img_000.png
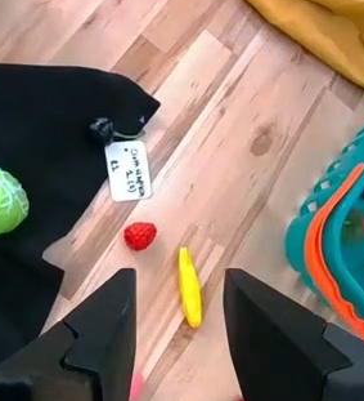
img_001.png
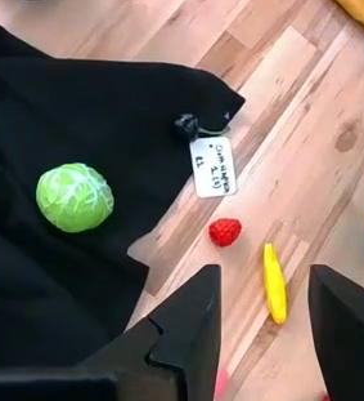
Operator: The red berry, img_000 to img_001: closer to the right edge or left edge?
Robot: right edge
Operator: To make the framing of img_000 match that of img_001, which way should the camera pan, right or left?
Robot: left
